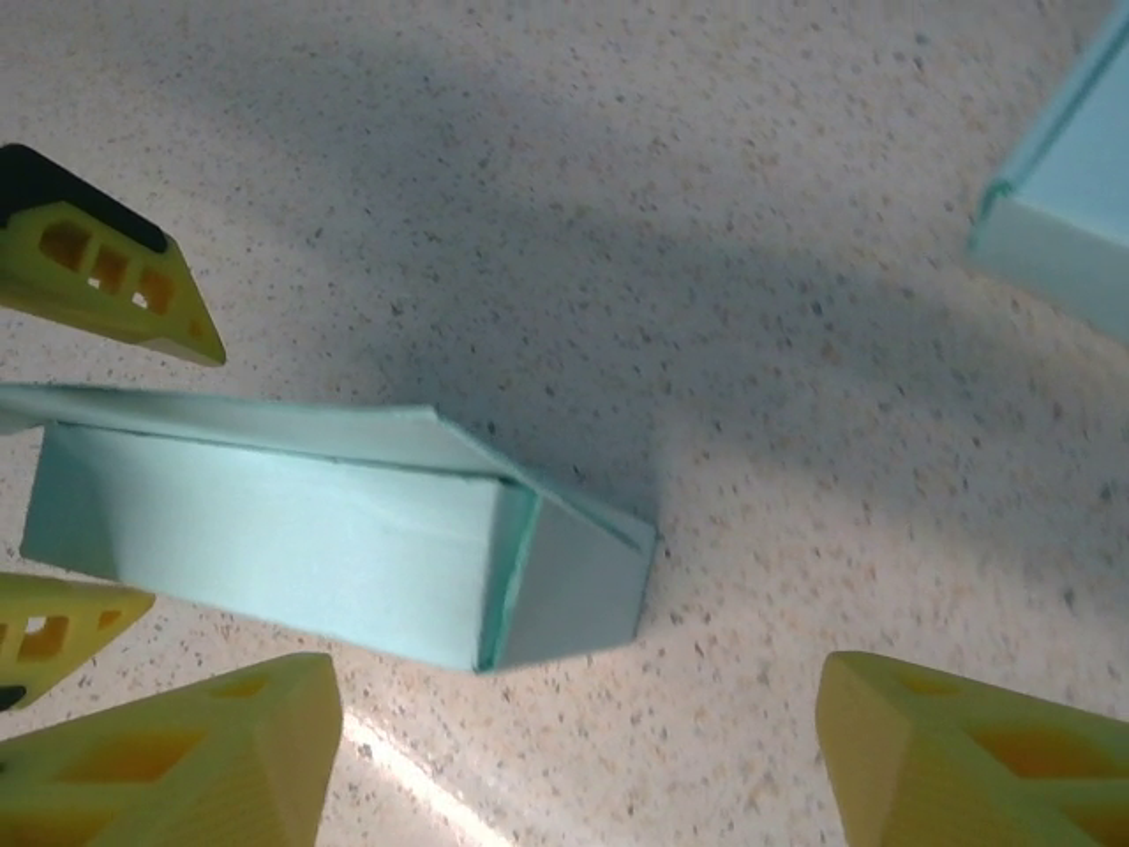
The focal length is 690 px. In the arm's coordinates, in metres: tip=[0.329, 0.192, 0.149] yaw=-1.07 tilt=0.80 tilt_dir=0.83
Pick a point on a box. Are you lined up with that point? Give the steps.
Box: at (265, 523)
Going straight down, the gripper lands at: (715, 653)
Gap right in the picture ≈ -0.087 m
Gap up in the picture ≈ 0.031 m
Picture right, in the arm's axes = (cos(yaw), sin(yaw)) = (cos(-1.07), sin(-1.07)) = (0.480, -0.877)
Picture up, in the arm's axes = (-sin(yaw), cos(yaw)) = (0.877, 0.480)
Move = gap right × picture right + gap up × picture up = -0.087 × (0.480, -0.877) + 0.031 × (0.877, 0.480) = (-0.015, 0.091) m
Target = tip + move = (0.329, 0.192) + (-0.015, 0.091) = (0.314, 0.283) m
Length of the move = √((-0.015)² + 0.091²) = 0.092 m
Lined up (within 0.02 m)? 0.092 ≥ 0.02, so no
